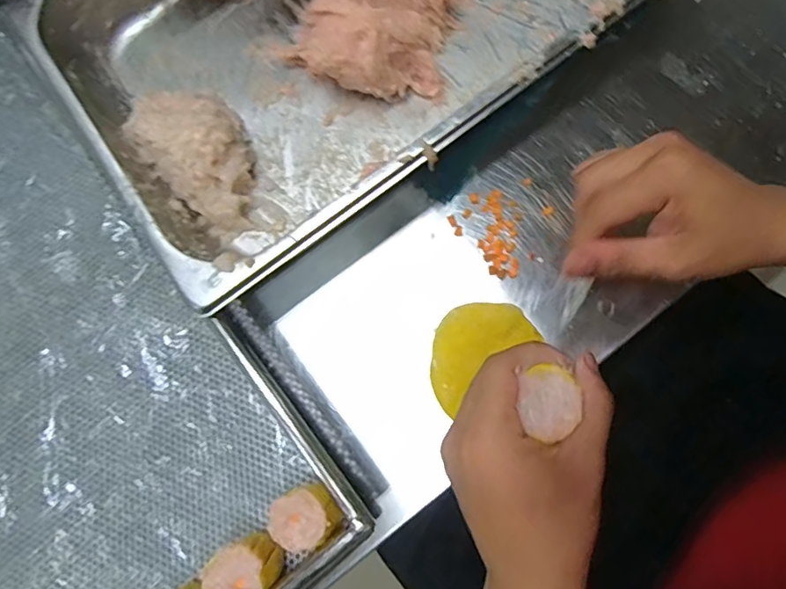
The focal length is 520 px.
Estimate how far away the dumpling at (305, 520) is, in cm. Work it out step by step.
Opposite edges: (272, 541), (334, 500)
True size: about 4.7 cm
Apparent size = sqrt((334 - 272)^2 + (541 - 500)^2) = 74 px
Distance from the camera = focal length * true size / apparent size = 520 * 4.7 / 74 = 33.0 cm
